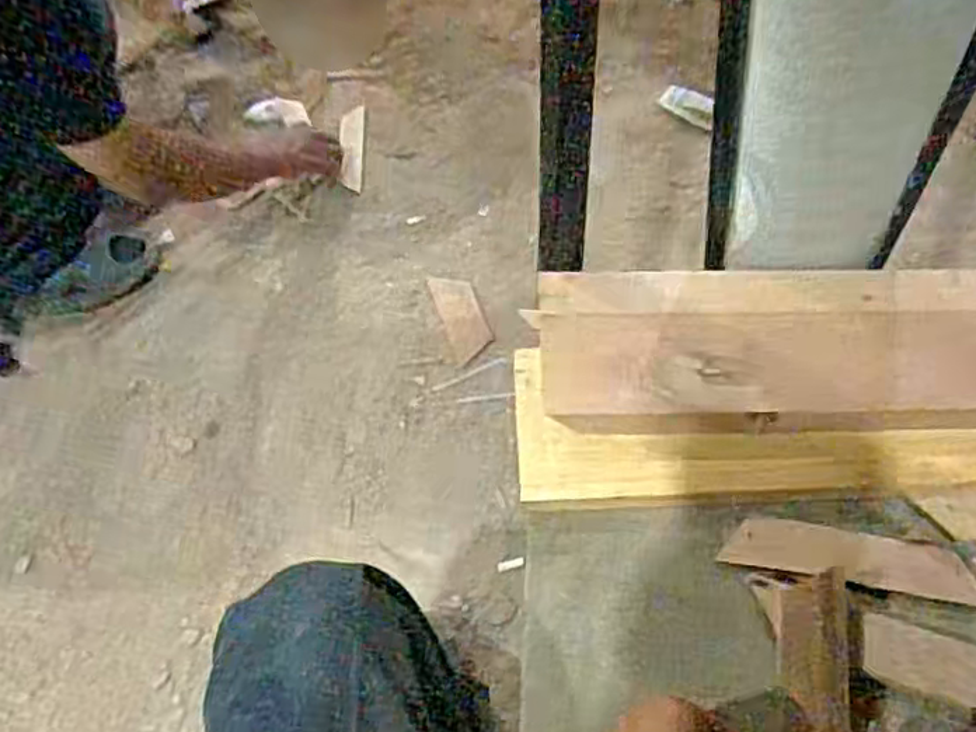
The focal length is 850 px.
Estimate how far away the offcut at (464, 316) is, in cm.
112.9
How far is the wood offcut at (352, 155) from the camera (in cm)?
126.2
